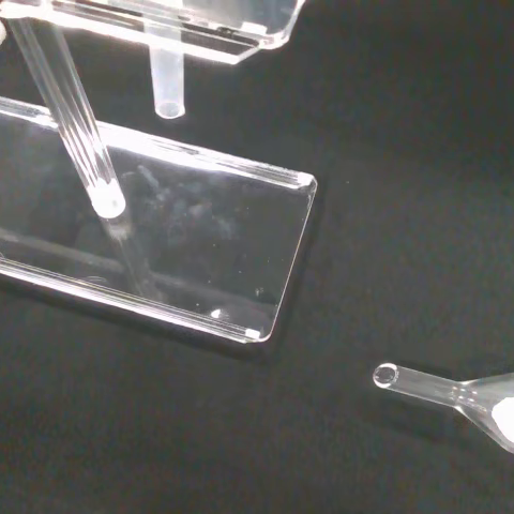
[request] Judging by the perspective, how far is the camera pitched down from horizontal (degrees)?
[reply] 64°
